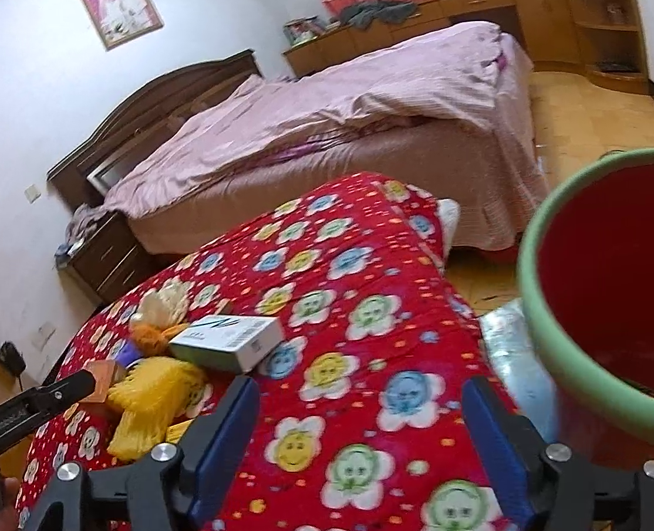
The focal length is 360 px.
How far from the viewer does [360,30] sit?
2.779 m

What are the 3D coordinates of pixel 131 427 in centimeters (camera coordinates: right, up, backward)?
(-15.2, -11.9, -22.6)

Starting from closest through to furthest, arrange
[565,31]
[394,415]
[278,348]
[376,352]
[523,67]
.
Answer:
[394,415]
[376,352]
[278,348]
[523,67]
[565,31]

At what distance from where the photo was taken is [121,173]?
198.5cm

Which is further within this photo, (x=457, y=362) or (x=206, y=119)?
(x=206, y=119)

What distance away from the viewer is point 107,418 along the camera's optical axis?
28.7cm

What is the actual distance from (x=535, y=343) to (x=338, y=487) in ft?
0.434

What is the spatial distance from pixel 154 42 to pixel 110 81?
1.686ft

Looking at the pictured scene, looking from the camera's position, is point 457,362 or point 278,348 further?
point 278,348

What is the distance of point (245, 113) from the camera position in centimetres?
216.8

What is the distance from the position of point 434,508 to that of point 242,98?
2784mm

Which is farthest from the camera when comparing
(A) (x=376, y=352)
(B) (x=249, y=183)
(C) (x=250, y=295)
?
(B) (x=249, y=183)

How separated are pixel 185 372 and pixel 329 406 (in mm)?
123

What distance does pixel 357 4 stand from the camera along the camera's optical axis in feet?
9.053

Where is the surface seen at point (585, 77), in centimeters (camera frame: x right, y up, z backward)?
(182.1, 142.4, -185.2)

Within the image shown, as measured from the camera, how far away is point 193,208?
4.538ft

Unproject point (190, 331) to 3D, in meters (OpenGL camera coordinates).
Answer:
(-0.116, -0.054, -0.286)

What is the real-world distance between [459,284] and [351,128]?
1.766 feet

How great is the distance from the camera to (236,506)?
0.173m

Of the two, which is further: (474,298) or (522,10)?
(522,10)

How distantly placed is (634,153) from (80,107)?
2.618m

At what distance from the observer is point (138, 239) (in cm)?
182.9

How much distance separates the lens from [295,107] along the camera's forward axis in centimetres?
146.3
